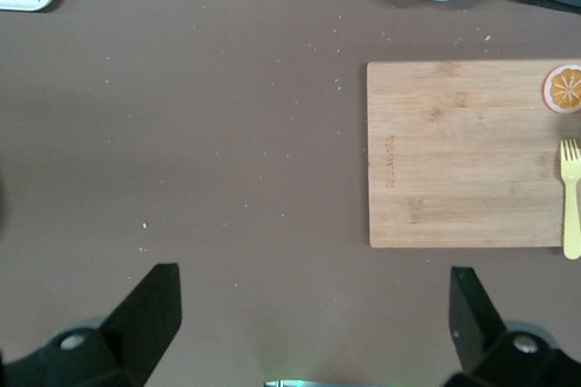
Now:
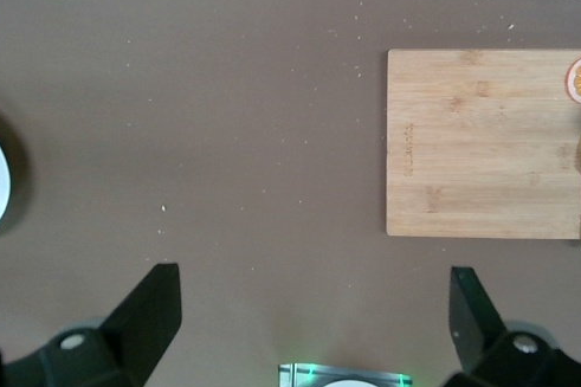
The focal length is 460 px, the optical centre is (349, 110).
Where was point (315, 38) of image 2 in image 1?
[294, 52]
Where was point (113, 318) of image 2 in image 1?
on the gripper
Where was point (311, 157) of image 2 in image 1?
[293, 171]
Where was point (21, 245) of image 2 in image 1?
out of view
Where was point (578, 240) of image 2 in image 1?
[559, 248]
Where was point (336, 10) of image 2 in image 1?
[315, 24]
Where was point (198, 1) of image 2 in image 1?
[177, 17]
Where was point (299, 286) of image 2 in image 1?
[284, 302]
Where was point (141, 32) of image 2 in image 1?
[120, 48]
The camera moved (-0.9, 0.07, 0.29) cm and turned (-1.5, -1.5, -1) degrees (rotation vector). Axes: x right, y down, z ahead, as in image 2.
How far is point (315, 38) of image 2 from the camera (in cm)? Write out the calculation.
Match in image 1: (294, 52)
Lens distortion: small
With the camera's turn undone = (294, 52) rotated by (1.5, 1.5, 1) degrees = (307, 39)
Disparity in x = 307 - 315 = -8 px, too small to triangulate
Estimated depth ~ 54.6 cm
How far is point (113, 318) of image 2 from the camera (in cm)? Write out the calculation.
Match in image 1: it moves with the camera, so can't triangulate
Estimated depth ~ 11.6 cm
